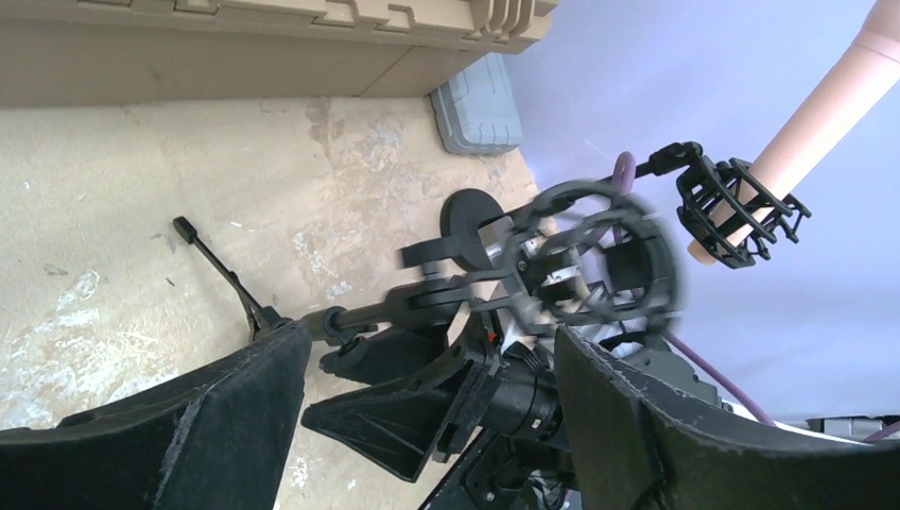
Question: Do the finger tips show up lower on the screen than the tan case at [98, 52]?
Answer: yes

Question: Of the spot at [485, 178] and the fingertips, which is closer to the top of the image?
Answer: the spot at [485, 178]

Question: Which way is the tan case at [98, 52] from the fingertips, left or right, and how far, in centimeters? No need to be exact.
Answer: left 21 centimeters

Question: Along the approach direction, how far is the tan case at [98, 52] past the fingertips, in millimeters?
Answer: roughly 192 millimeters

